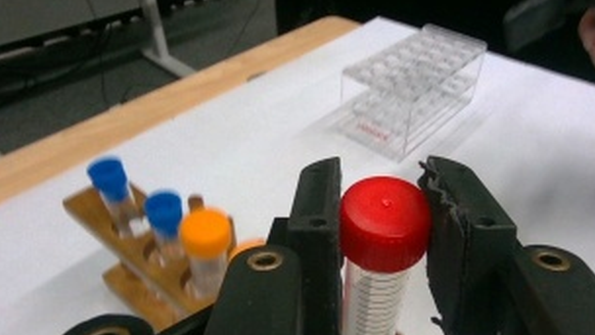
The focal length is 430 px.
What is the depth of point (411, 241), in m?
0.086
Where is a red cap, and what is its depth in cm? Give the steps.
Position in the image: (384, 206)
Opposite edges: (385, 177), (385, 271)
Apparent span = 271 − 177 = 94 px
Real span ≈ 2.1 cm
Distance = focal length × real span ÷ apparent span = 430 × 2.1 ÷ 94 = 9.6 cm
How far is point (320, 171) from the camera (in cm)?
9.7
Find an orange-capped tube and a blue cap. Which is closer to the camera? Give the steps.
Orange-capped tube: pixel (206, 232), depth ≈ 17.9 cm
Blue cap: pixel (108, 175), depth ≈ 20.9 cm
Comparison: 17.9 < 20.9
Answer: orange-capped tube
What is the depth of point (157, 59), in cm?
180.8
